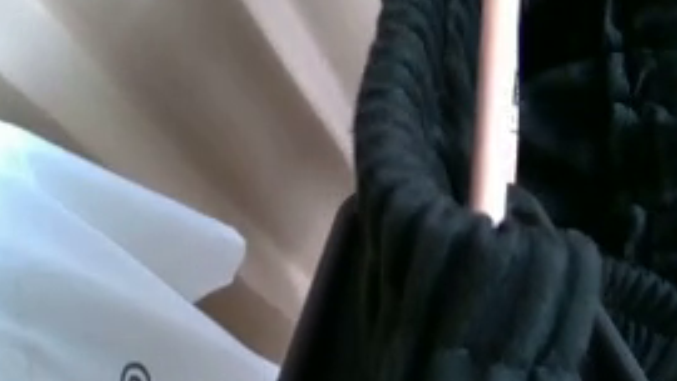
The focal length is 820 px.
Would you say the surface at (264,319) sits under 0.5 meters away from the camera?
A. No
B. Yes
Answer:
A
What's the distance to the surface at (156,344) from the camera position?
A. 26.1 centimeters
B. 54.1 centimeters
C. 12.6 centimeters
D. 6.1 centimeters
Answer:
B
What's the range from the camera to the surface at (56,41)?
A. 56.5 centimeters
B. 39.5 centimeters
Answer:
A
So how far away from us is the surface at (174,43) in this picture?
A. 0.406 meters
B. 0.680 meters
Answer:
B
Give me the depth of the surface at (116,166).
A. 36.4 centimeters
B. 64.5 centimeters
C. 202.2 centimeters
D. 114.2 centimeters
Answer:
B
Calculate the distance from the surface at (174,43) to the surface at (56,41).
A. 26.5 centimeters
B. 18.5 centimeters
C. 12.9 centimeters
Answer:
C
